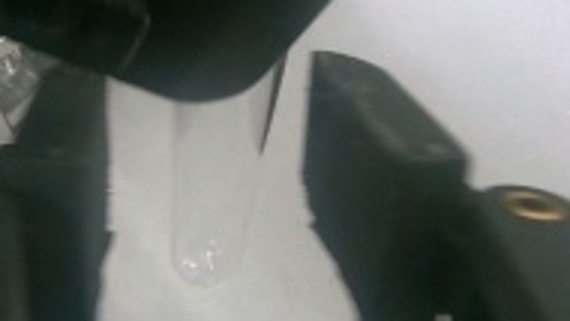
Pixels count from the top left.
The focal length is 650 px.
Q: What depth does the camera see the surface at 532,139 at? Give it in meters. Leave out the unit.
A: 0.206
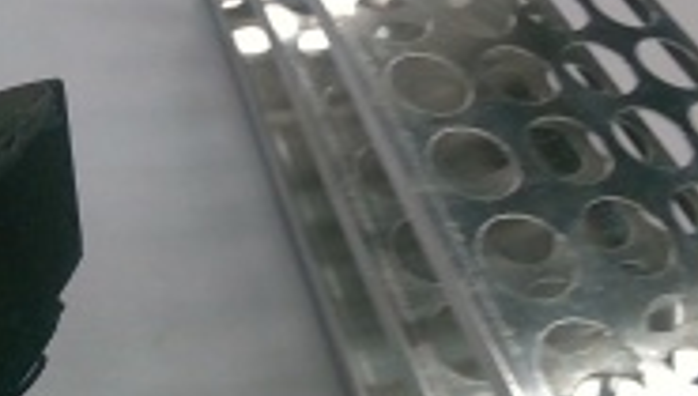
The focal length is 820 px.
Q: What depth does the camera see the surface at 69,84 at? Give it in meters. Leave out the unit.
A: 0.253
